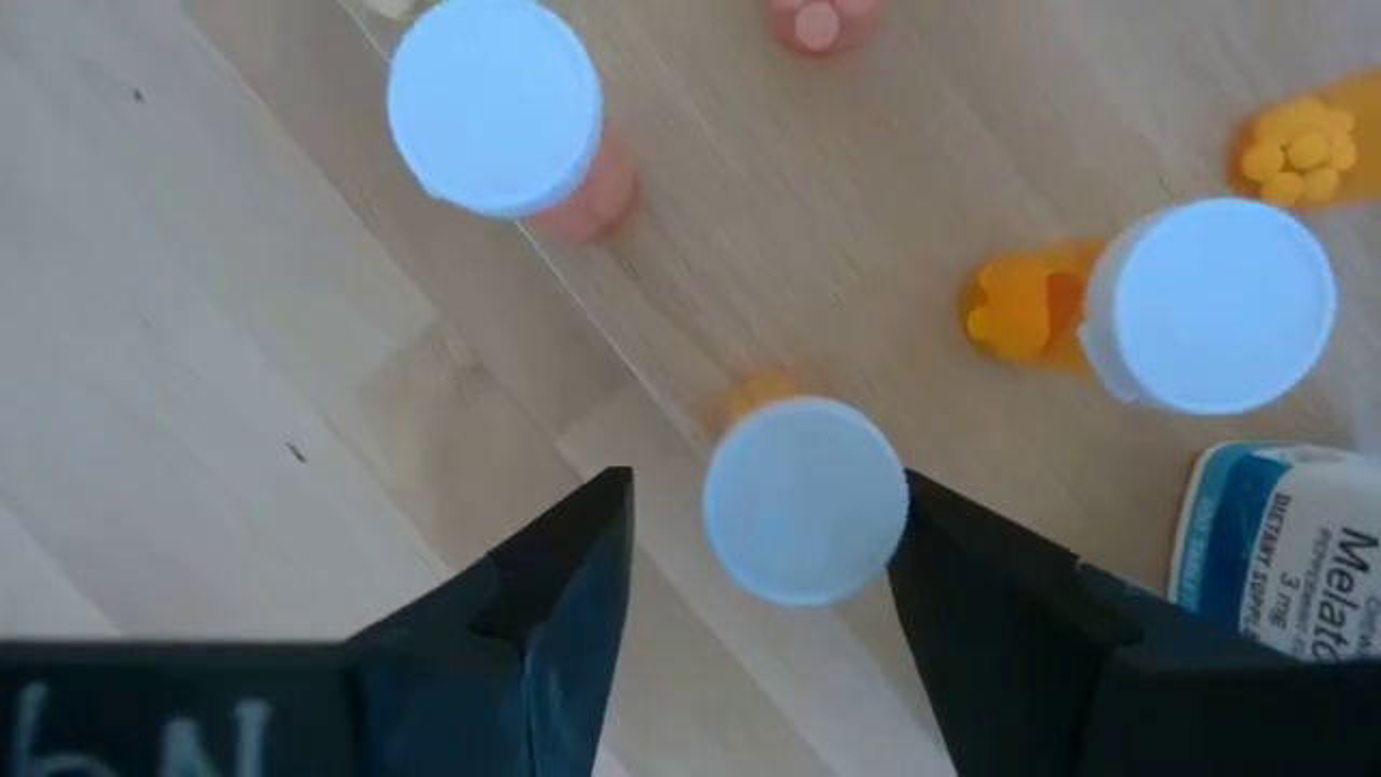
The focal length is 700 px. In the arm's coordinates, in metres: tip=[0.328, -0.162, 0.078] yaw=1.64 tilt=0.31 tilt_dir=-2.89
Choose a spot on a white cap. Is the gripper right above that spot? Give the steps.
White cap: at (497, 100)
Going straight down, the gripper lands at: (752, 505)
Error right in the image ≈ -0.032 m
Error up in the image ≈ 0.054 m
Image right, in the arm's axes = (cos(yaw), sin(yaw)) = (cos(1.64), sin(1.64)) = (-0.069, 0.998)
Image up, in the arm's axes = (-sin(yaw), cos(yaw)) = (-0.998, -0.069)
Move = error right × image right + error up × image up = -0.032 × (-0.069, 0.998) + 0.054 × (-0.998, -0.069) = (-0.052, -0.036) m
New position = tip + move = (0.328, -0.162) + (-0.052, -0.036) = (0.276, -0.198) m
Distance to move = √((-0.052)² + (-0.036)²) = 0.063 m
Lined up (within 0.02 m)? 0.063 ≥ 0.02, so no
